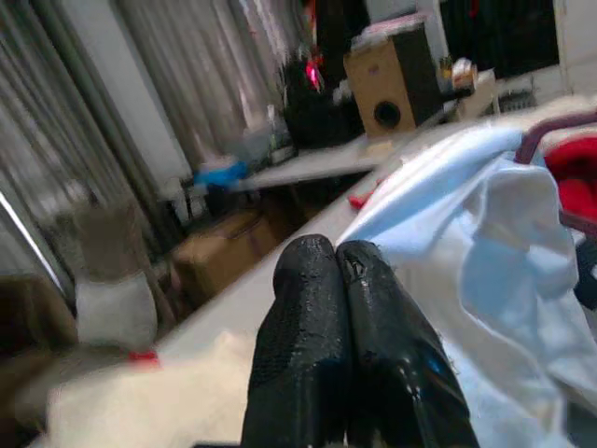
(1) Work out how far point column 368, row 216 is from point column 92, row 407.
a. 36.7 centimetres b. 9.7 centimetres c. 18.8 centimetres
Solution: a
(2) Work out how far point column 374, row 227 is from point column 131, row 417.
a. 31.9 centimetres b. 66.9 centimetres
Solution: a
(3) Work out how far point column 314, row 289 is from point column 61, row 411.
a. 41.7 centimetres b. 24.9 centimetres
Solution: a
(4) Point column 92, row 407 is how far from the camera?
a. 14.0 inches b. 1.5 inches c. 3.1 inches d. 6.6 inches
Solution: a
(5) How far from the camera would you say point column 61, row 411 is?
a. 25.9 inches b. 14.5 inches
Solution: b
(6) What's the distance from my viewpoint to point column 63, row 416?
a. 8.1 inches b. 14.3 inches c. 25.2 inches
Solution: b
